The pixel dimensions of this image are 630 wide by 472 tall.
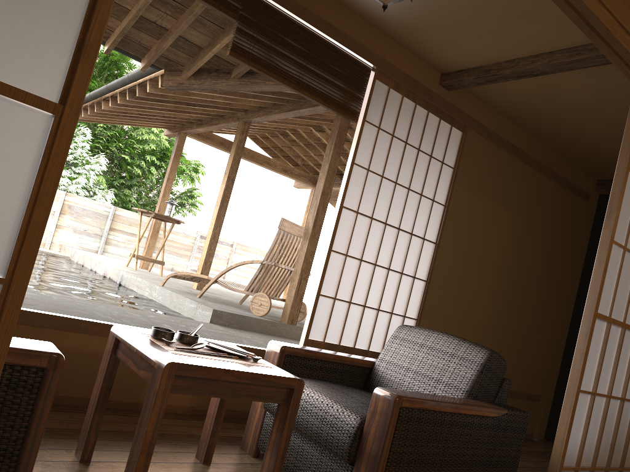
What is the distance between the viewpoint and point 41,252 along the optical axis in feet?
23.8

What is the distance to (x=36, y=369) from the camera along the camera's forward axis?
4.05ft

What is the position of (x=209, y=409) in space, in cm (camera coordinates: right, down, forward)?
(-45, 69, 232)

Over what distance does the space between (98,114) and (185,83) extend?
8.71 feet

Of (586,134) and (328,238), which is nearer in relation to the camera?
(328,238)

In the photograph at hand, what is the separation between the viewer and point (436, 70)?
3788 mm

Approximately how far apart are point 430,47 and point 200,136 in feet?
15.7

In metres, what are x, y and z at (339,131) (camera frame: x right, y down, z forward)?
(0.21, -0.98, 4.63)

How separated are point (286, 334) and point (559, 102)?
2.68 metres

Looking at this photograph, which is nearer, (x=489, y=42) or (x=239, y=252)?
(x=489, y=42)

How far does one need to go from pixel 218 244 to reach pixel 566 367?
6.20 metres

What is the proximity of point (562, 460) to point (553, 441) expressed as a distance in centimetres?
349

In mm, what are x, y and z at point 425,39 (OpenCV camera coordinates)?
(689, -1298, 3403)

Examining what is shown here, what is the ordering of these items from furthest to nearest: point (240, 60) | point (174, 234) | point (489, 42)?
point (174, 234) > point (489, 42) > point (240, 60)

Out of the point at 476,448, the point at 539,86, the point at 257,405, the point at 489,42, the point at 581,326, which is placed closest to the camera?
the point at 581,326

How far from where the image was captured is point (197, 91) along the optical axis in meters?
4.47

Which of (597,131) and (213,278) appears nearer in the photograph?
(597,131)

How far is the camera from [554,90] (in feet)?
11.9

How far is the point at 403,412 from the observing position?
197 cm

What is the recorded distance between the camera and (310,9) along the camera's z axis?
313cm

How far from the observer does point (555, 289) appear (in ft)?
16.5

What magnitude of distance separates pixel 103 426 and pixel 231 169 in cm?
400

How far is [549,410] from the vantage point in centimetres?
517
